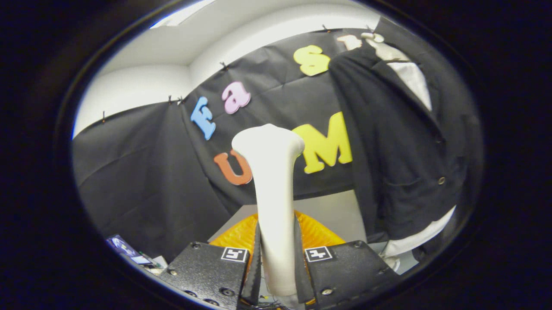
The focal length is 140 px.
### The surface at <185, 76> is how far from the camera?
around 37.6 inches

### The surface at <353, 251> is how far from the camera?
around 2.1 inches

### The surface at <320, 132> is how far from the camera?
around 27.8 inches

